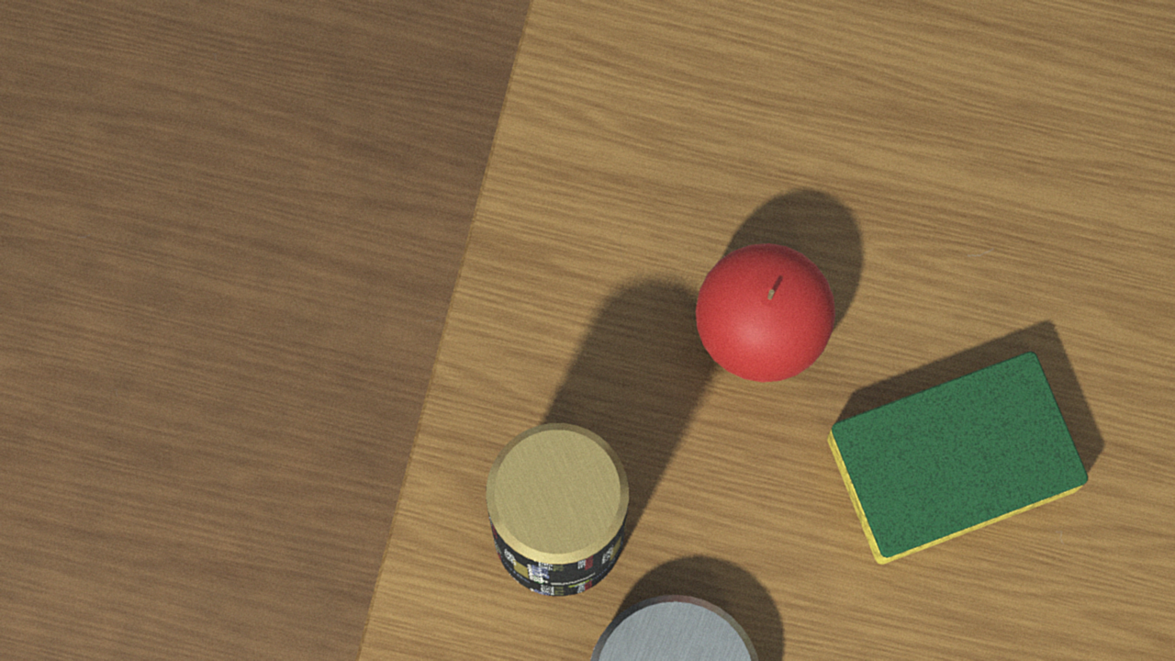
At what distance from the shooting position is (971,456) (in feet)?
4.18

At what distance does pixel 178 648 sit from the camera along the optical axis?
2118 millimetres

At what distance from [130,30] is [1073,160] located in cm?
112.9

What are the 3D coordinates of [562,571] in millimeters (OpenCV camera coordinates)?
(-12, 113, 1195)

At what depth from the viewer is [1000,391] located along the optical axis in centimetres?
128.3

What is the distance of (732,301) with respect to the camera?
49.61 inches

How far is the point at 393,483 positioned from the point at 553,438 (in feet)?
3.23

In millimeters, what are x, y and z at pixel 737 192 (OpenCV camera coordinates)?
(78, -72, 1336)

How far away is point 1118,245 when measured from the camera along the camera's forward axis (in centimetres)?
133.0

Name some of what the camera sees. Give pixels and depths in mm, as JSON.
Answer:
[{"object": "sponge", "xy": [956, 457], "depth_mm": 1275}]

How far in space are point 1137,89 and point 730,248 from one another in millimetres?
233

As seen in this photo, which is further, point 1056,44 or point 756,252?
point 1056,44

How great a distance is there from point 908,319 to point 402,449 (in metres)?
0.90

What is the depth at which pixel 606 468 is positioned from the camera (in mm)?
1178

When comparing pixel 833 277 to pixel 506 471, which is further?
pixel 833 277

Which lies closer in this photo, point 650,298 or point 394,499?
point 650,298

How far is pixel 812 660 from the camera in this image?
4.199 ft

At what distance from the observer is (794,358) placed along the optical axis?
1.26 meters
